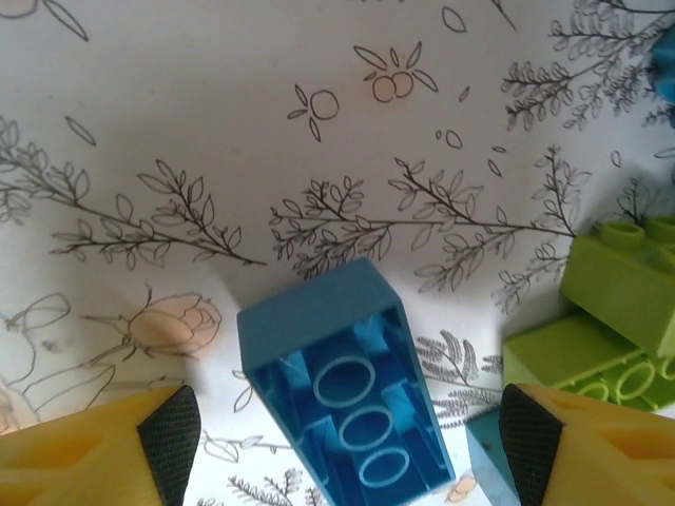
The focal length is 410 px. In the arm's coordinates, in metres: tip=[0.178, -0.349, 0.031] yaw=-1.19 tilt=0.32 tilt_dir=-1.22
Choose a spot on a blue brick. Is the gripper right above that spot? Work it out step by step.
Blue brick: pixel (348, 391)
Where the gripper would land: (348, 403)
Gap right in the picture ~ -0.001 m
Gap up in the picture ~ 0.008 m
Picture right, in the arm's axes = (cos(yaw), sin(yaw)) = (cos(-1.19), sin(-1.19)) = (0.372, -0.928)
Picture up, in the arm's axes = (-sin(yaw), cos(yaw)) = (0.928, 0.372)
Move = gap right * picture right + gap up * picture up = -0.001 * (0.372, -0.928) + 0.008 * (0.928, 0.372) = (0.007, 0.004) m
New position = tip + move = (0.178, -0.349) + (0.007, 0.004) = (0.185, -0.345) m
Length of the move = sqrt(0.007**2 + 0.004**2) = 0.008 m
Lined up (within 0.02 m)? 0.008 < 0.02, so yes
